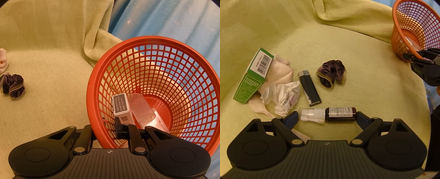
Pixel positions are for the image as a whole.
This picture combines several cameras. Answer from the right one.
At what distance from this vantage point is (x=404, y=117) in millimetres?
168

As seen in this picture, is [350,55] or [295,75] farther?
[350,55]

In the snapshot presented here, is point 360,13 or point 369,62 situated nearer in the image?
point 369,62

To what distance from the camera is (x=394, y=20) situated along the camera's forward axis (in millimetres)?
169

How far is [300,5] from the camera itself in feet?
0.955

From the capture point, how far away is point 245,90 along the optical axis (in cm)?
12.4

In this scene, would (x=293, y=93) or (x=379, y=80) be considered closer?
(x=293, y=93)

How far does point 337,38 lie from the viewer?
328 millimetres

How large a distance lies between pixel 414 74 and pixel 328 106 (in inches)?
12.50

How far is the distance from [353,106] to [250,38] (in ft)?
0.908

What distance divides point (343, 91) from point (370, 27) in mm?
353

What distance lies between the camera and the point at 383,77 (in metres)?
0.230

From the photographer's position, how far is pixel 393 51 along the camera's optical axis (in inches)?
12.70

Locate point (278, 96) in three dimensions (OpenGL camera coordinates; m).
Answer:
(-0.072, -0.012, -0.139)

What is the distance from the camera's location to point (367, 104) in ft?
0.599

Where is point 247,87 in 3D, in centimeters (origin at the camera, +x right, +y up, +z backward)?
(-11.9, 0.1, -11.8)

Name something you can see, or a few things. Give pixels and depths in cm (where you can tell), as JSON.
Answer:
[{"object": "dark purple velvet scrunchie", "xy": [332, 75], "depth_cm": 18.0}, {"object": "glossy black lighter", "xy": [309, 88], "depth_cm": 18.2}, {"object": "small brown glass spray bottle", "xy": [328, 115]}, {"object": "crumpled white tissue", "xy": [284, 96], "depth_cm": 13.6}, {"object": "green-and-white cardboard box", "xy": [254, 75], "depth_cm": 10.5}, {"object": "waffle-weave pink cloth", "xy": [280, 73], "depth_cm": 15.0}]

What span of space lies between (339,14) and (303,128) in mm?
454
